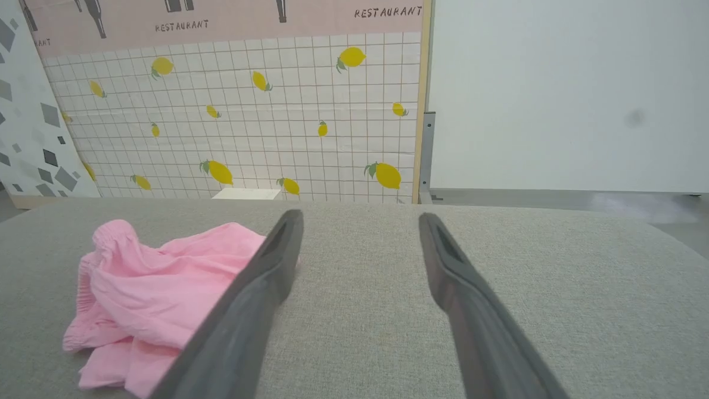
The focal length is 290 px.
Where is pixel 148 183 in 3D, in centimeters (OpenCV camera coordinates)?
(-78.7, -6.0, 109.6)

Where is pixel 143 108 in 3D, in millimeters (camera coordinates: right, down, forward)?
(-705, -303, 949)

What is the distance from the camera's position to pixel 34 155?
3.639 feet

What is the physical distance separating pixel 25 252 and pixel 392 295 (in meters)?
0.478

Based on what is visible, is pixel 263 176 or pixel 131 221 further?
pixel 263 176

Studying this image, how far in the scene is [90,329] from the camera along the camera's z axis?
0.736 feet

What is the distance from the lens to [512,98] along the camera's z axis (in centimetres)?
93.0

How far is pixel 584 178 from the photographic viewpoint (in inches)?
40.16

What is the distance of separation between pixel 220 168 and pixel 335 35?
0.584 m

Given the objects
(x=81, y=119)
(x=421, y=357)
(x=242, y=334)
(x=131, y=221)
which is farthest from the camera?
(x=81, y=119)

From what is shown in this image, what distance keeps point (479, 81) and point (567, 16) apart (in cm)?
28.2

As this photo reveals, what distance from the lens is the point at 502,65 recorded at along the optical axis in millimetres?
890

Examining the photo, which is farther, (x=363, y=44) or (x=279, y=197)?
(x=279, y=197)

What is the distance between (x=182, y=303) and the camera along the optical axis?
0.684 ft

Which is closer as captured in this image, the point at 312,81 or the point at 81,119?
the point at 312,81

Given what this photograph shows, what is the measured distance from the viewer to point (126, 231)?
22.1 centimetres

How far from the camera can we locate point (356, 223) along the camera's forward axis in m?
0.397

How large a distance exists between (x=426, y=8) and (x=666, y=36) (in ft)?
2.359

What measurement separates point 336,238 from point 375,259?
0.209 feet

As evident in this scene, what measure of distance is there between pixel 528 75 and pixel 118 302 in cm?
108.3

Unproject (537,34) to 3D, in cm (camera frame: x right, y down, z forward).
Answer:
(53.3, -48.1, 84.1)

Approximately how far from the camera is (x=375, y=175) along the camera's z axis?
946 millimetres

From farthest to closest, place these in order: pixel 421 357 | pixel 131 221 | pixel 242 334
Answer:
pixel 131 221
pixel 421 357
pixel 242 334
